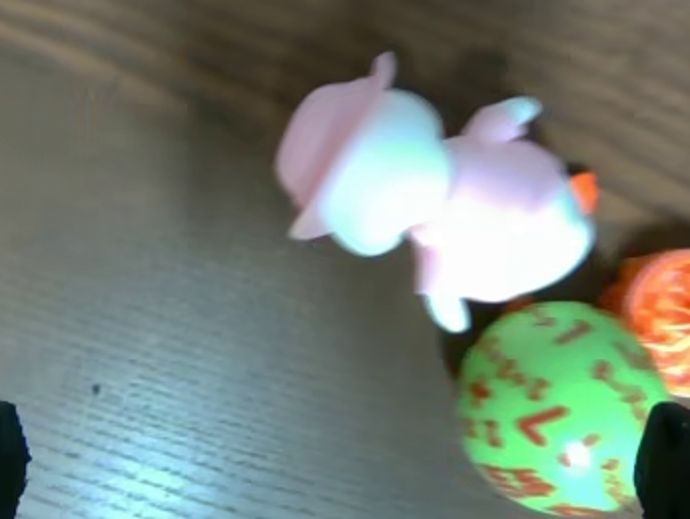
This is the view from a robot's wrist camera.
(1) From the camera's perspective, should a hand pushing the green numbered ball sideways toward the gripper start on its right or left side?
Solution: right
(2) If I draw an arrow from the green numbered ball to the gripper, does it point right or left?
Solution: left
